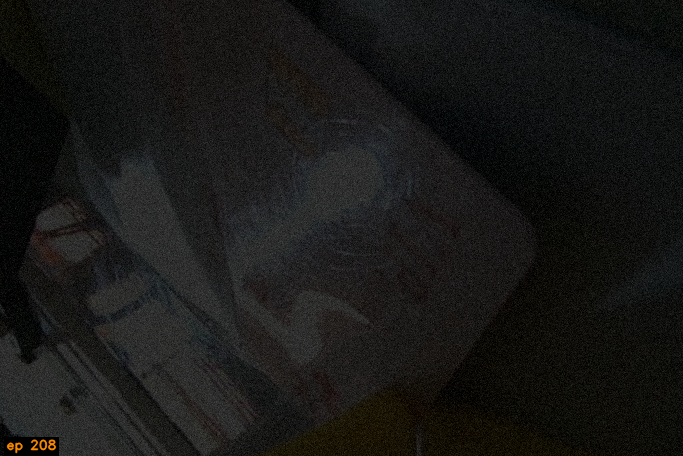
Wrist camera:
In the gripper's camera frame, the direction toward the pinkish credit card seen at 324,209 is up.
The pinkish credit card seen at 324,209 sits 7.8 centimeters from the camera.
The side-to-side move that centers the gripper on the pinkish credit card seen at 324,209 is 1.1 centimeters to the left.
